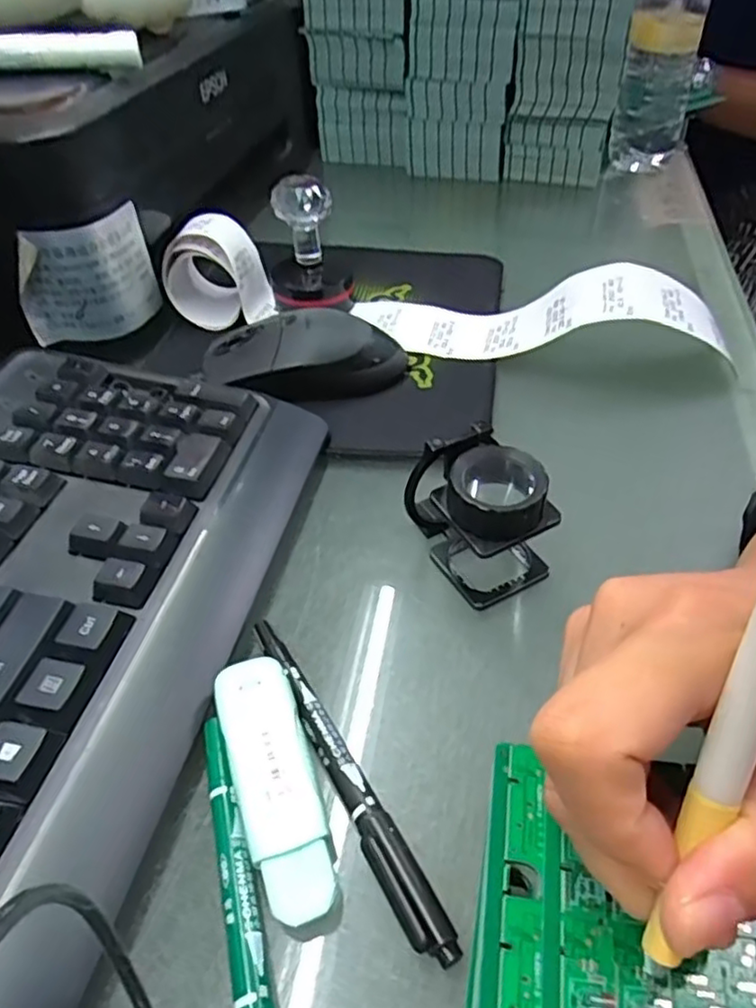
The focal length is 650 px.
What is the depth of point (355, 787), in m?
0.217
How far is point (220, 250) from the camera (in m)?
0.390
